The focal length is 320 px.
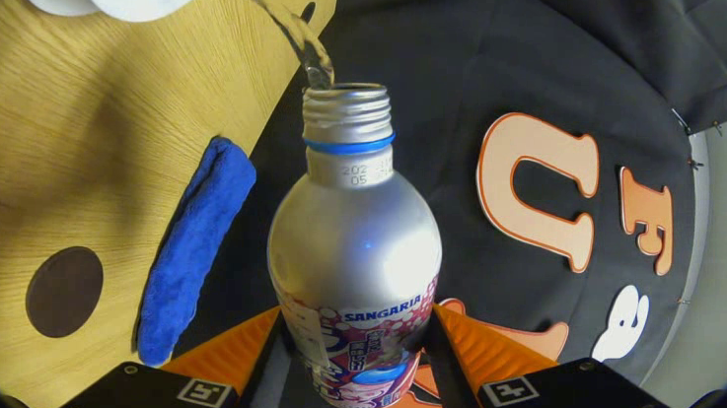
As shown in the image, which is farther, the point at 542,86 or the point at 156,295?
the point at 542,86

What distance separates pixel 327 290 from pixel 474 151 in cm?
42.6

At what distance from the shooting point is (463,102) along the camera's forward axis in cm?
46.2

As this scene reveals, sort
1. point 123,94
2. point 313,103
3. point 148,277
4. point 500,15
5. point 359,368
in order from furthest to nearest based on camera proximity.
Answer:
point 500,15 > point 148,277 > point 123,94 > point 359,368 > point 313,103

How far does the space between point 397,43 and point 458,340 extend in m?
0.50

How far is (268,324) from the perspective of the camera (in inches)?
4.71

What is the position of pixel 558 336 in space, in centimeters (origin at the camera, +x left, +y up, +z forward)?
(-33.5, -27.3, 42.7)

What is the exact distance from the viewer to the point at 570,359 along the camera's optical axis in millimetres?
432

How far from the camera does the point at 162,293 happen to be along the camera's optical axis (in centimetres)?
25.8

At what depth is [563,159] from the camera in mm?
474

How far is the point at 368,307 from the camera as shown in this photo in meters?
0.09

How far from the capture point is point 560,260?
17.52 inches

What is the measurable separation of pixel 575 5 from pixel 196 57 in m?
0.72

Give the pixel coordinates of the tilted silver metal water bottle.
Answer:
[355,248]

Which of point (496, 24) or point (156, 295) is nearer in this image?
point (156, 295)

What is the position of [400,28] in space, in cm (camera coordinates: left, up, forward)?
(-6.6, 33.1, 45.0)

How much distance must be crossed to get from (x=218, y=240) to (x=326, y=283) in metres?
0.32

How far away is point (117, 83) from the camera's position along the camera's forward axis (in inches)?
4.73
